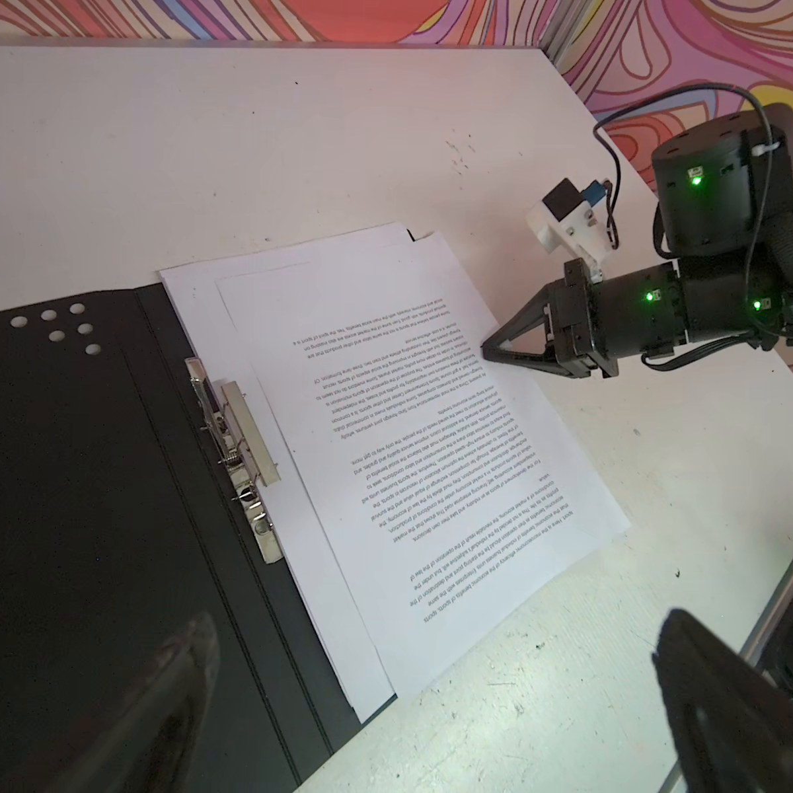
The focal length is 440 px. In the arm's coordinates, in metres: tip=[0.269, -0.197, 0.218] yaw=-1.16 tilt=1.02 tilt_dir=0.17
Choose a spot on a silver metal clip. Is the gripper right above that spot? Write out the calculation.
Silver metal clip: pixel (228, 419)
Going straight down, the gripper lands at: (301, 652)
Offset right in the picture ≈ -0.066 m
Offset up in the picture ≈ 0.125 m
Picture right, in the arm's axes = (cos(yaw), sin(yaw)) = (cos(-1.16), sin(-1.16)) = (0.399, -0.917)
Picture up, in the arm's axes = (-sin(yaw), cos(yaw)) = (0.917, 0.399)
Move = offset right × picture right + offset up × picture up = -0.066 × (0.399, -0.917) + 0.125 × (0.917, 0.399) = (0.088, 0.110) m
Target = tip + move = (0.269, -0.197) + (0.088, 0.110) = (0.357, -0.087) m
Length of the move = √(0.088² + 0.110²) = 0.141 m
Lined up (within 0.02 m)? 0.141 ≥ 0.02, so no
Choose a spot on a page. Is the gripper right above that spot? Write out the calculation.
Page: pixel (461, 499)
Going straight down, the gripper lands at: (301, 652)
Offset right in the picture ≈ 0.106 m
Offset up in the picture ≈ 0.096 m
Picture right, in the arm's axes = (cos(yaw), sin(yaw)) = (cos(-1.16), sin(-1.16)) = (0.399, -0.917)
Picture up, in the arm's axes = (-sin(yaw), cos(yaw)) = (0.917, 0.399)
Move = offset right × picture right + offset up × picture up = 0.106 × (0.399, -0.917) + 0.096 × (0.917, 0.399) = (0.130, -0.059) m
Target = tip + move = (0.269, -0.197) + (0.130, -0.059) = (0.399, -0.256) m
Length of the move = √(0.130² + (-0.059)²) = 0.143 m
Lined up (within 0.02 m)? 0.143 ≥ 0.02, so no
